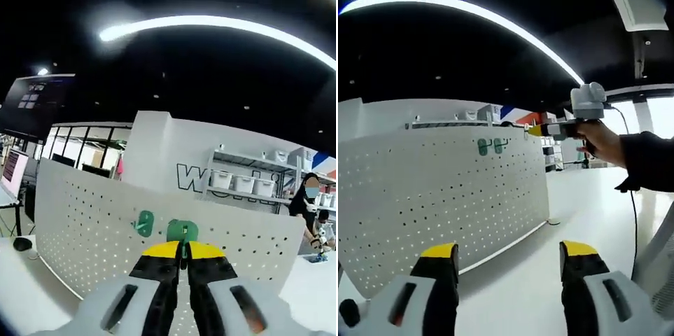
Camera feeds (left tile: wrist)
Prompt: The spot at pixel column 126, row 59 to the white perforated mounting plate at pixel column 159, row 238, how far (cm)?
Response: 263.5 cm

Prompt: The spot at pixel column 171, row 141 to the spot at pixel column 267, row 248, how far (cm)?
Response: 284.8 cm

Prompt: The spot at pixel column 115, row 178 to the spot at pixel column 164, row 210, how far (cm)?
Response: 267.7 cm

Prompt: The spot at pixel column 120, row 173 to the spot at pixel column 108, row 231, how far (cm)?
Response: 261.6 cm

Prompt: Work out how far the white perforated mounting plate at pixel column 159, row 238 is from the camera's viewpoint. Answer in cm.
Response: 21.7 cm

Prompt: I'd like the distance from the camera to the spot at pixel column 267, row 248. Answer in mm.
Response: 168 mm

